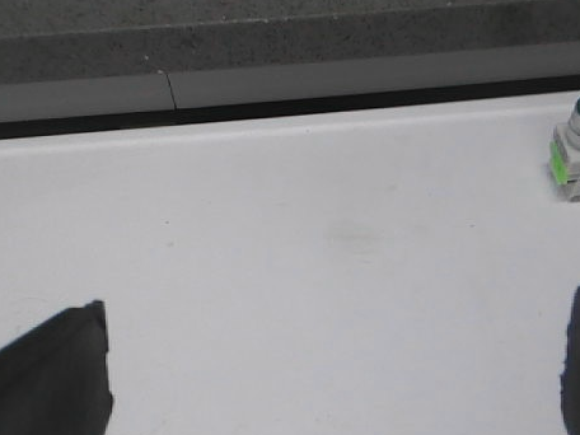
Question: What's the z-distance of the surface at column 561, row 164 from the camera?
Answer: 42.2 cm.

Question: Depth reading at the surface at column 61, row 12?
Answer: 45.0 cm.

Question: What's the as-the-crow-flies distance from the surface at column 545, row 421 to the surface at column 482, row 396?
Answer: 3.6 cm.

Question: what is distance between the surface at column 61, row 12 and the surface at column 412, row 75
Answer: 26.5 cm.

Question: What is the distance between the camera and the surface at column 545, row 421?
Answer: 34.9 cm.

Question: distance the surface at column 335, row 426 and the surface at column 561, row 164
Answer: 23.4 cm.

